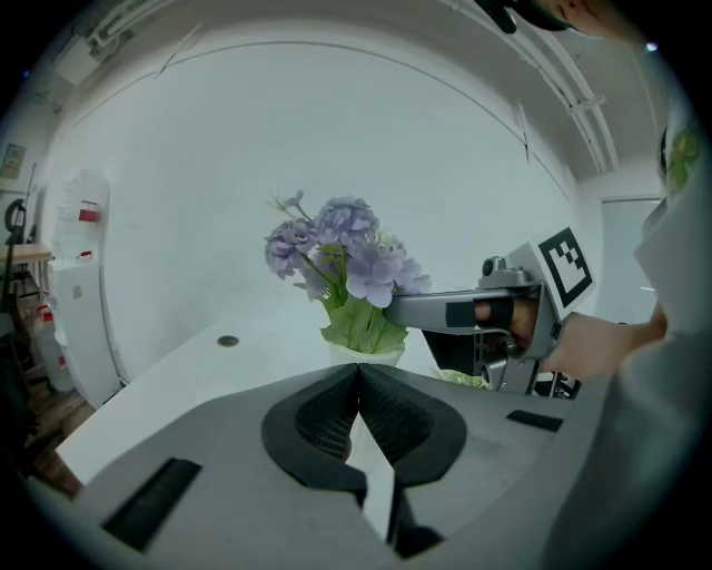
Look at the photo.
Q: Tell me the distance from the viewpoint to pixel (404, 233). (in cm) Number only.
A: 62.5
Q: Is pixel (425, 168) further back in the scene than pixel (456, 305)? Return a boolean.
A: true
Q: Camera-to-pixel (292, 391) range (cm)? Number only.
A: 6.7
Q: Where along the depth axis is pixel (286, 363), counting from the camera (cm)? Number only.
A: 45.8
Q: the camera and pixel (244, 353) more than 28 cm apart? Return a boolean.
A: true
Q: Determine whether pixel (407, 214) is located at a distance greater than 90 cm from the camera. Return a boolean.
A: false
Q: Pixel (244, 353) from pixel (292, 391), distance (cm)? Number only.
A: 51.3
